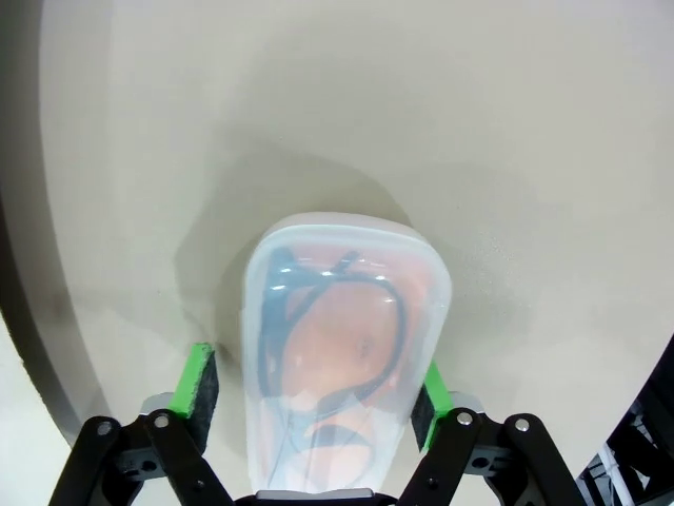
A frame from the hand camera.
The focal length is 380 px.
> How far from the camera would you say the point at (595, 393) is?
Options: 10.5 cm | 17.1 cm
17.1 cm
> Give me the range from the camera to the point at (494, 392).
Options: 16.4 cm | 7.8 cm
16.4 cm
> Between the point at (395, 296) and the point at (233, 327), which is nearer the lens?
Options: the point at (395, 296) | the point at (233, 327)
the point at (395, 296)
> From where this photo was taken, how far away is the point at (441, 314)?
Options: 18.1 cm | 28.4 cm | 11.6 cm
11.6 cm
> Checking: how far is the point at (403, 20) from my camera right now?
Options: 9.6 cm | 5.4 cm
9.6 cm
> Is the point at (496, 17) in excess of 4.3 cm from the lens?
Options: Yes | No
Yes
